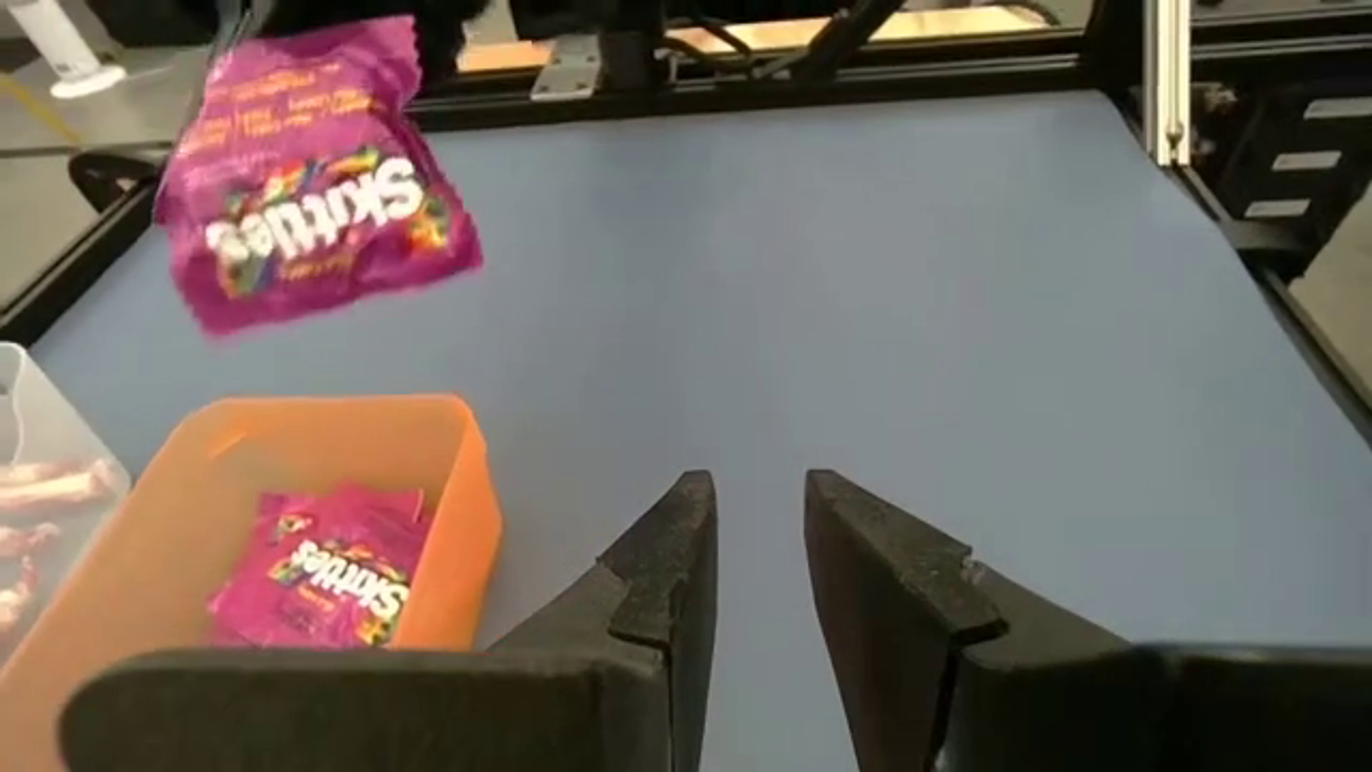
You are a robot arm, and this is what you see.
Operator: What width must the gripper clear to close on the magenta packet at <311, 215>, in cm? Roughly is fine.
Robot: Roughly 7 cm.
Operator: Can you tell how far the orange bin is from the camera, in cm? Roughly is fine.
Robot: Roughly 29 cm.
